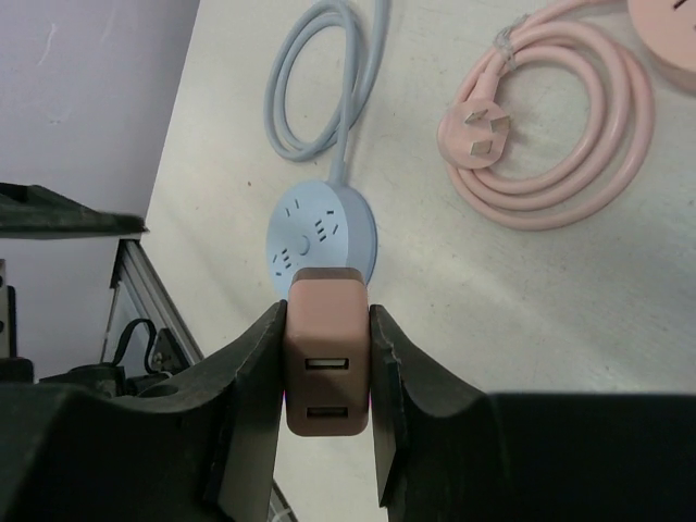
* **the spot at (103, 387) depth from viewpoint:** 17 in
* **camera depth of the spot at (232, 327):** 18 in
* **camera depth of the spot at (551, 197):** 8 in
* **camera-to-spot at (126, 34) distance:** 22 in
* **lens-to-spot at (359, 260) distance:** 12 in
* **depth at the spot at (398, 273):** 12 in
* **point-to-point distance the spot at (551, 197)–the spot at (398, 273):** 4 in
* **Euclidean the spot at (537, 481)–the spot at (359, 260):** 11 in
